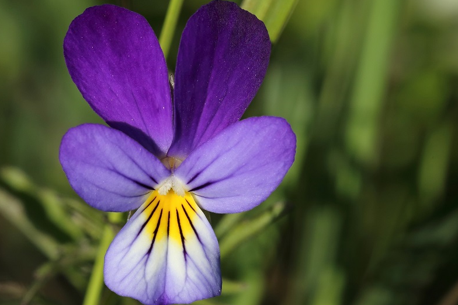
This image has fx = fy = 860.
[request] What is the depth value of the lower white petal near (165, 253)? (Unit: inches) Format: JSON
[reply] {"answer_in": 2.7}
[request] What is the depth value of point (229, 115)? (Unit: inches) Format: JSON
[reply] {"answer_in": 2.7}
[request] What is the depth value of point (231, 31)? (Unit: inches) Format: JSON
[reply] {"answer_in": 2.5}
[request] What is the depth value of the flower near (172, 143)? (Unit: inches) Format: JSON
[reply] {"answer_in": 2.7}
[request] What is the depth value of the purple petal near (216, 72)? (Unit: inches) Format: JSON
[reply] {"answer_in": 2.6}
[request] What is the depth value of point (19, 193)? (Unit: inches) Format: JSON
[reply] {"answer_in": 3.7}
